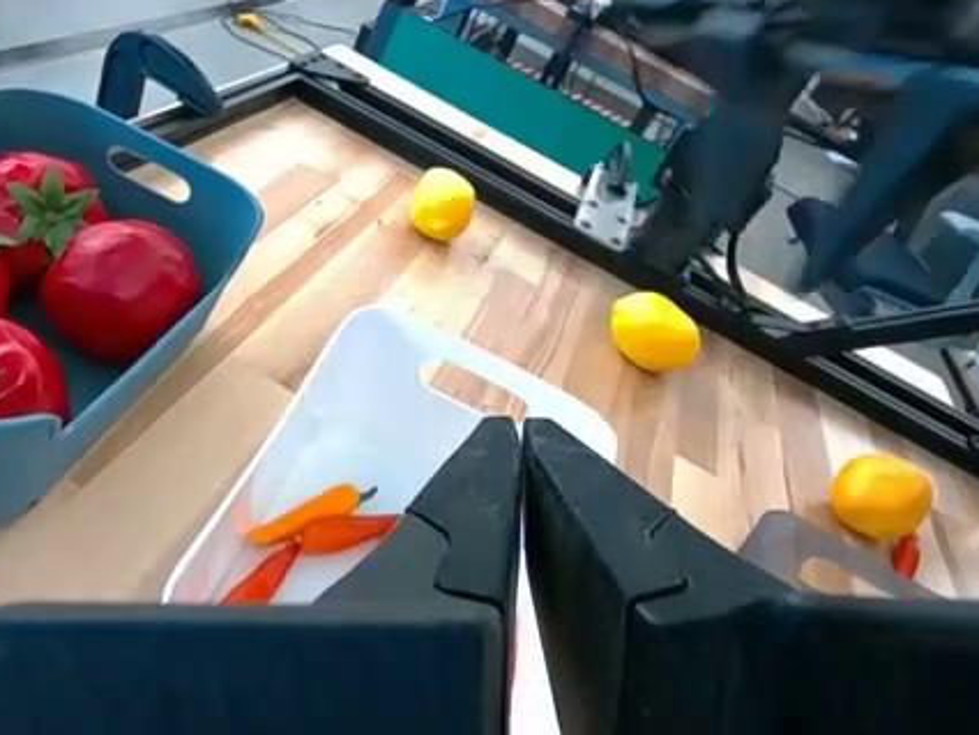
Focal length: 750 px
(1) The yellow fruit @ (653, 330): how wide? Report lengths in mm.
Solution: 70 millimetres
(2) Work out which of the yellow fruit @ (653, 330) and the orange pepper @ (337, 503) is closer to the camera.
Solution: the orange pepper
